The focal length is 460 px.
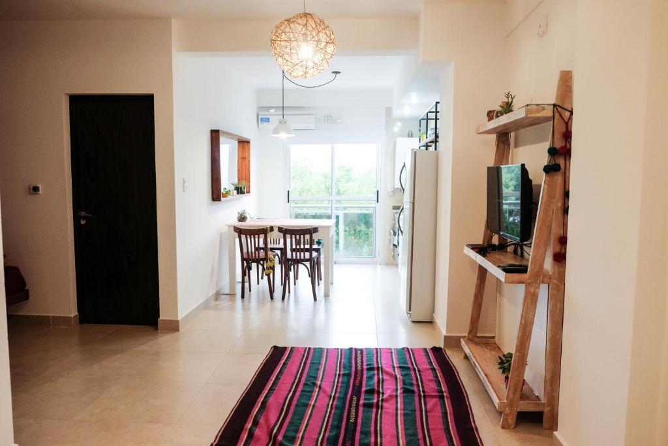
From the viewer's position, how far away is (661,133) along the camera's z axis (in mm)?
1600

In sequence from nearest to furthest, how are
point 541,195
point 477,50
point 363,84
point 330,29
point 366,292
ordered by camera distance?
point 541,195
point 330,29
point 477,50
point 366,292
point 363,84

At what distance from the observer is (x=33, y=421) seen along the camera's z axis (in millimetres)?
2590

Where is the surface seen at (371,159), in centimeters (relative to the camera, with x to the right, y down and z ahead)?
(62, -105, 761)

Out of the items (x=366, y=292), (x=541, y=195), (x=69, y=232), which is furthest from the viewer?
(x=366, y=292)

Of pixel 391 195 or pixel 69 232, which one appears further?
pixel 391 195

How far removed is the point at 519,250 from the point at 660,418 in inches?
57.5

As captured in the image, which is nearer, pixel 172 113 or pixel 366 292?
pixel 172 113

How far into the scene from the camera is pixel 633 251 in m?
1.67

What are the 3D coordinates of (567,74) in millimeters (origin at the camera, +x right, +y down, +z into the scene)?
(1161, -740, 2301)

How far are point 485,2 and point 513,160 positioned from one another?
1218 millimetres

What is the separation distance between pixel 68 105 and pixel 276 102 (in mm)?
3621

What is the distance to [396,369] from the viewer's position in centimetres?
323

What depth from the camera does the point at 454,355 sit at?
11.6 ft

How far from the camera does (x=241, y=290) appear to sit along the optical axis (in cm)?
529

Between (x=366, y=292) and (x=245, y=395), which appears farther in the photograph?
(x=366, y=292)

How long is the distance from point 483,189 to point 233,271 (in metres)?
3.02

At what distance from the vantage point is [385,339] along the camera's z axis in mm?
3887

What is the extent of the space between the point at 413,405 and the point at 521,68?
7.59ft

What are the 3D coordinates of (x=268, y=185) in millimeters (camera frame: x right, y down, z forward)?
(-1073, -609, 7566)

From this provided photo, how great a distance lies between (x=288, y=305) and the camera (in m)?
4.96

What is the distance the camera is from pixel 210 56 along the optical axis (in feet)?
13.5

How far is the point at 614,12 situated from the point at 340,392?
7.96ft
